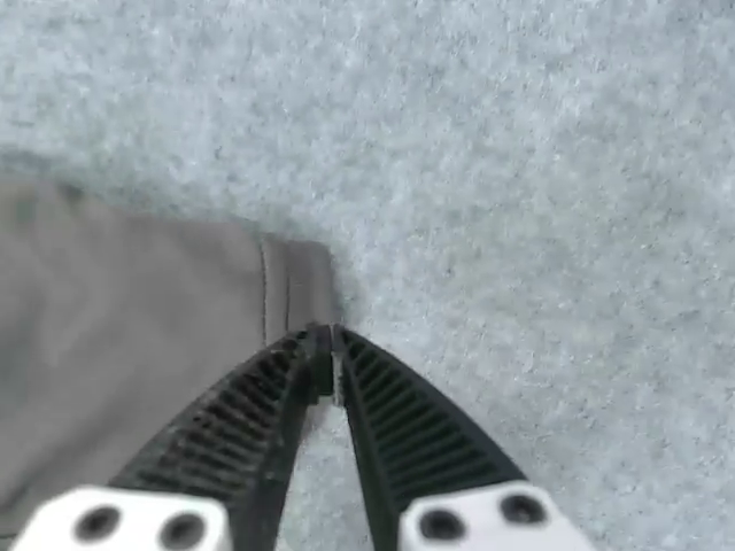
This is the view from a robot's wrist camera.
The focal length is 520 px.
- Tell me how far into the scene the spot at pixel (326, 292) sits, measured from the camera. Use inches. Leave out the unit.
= 7.2
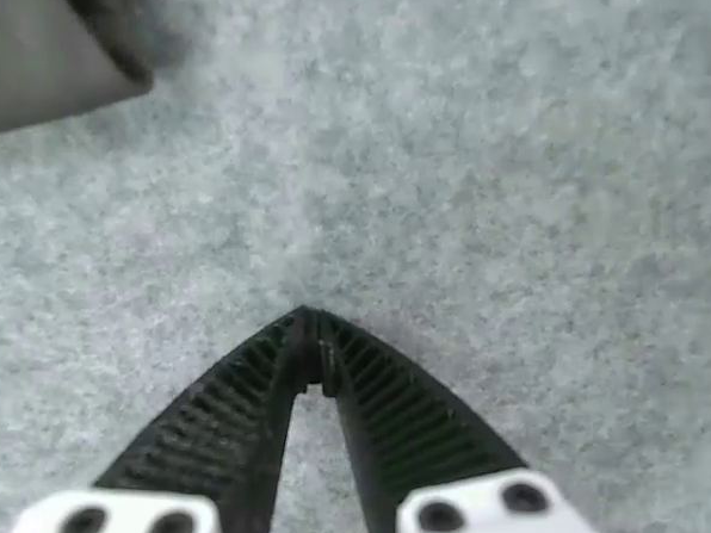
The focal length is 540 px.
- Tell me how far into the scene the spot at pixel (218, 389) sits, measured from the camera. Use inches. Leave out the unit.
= 4.0
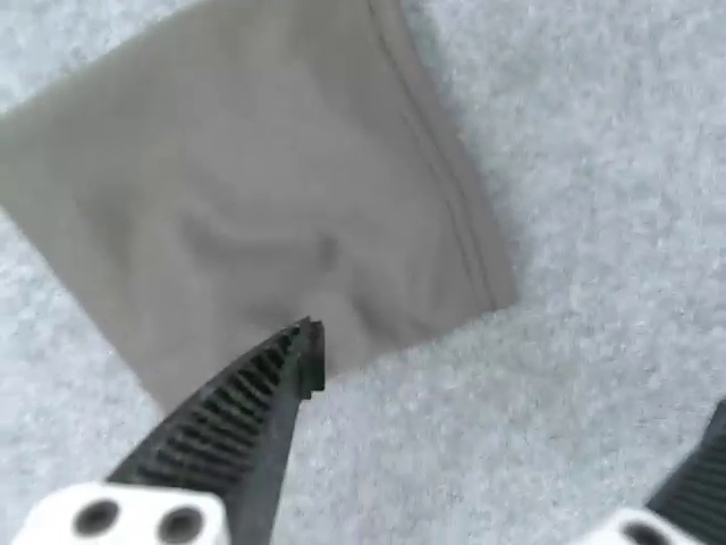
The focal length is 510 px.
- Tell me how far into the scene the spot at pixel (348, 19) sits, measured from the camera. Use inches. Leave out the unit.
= 8.4
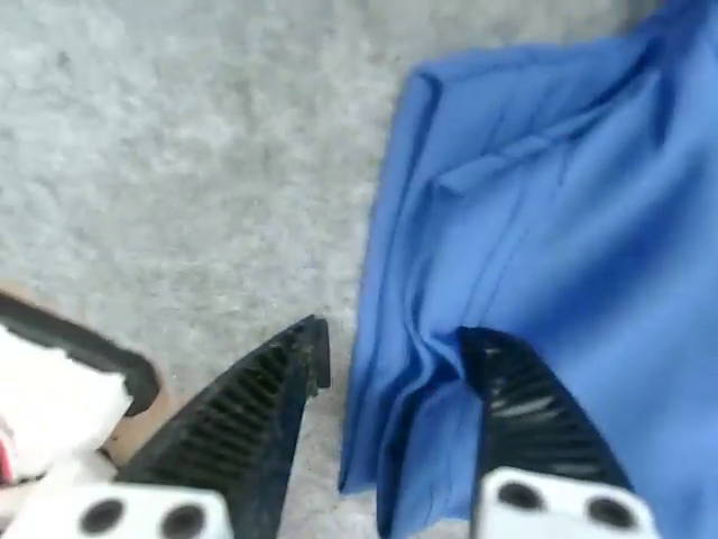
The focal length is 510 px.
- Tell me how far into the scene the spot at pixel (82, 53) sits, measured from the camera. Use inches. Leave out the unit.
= 3.6
